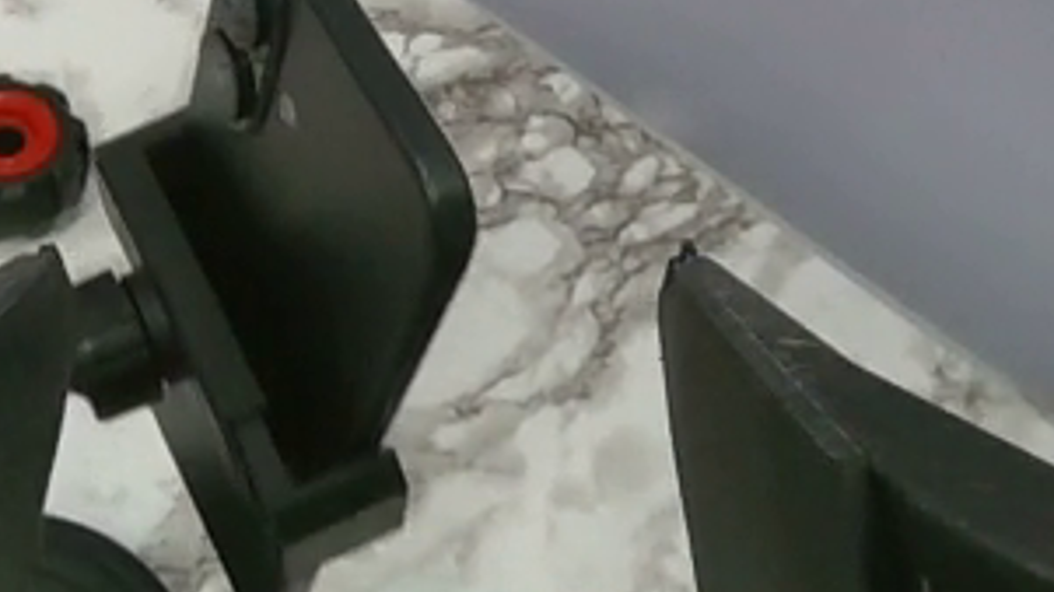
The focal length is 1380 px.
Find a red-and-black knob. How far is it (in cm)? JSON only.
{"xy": [5, 159], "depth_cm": 46.3}
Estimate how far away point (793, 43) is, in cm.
56.3
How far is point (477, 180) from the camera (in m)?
0.54
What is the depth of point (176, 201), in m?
0.25
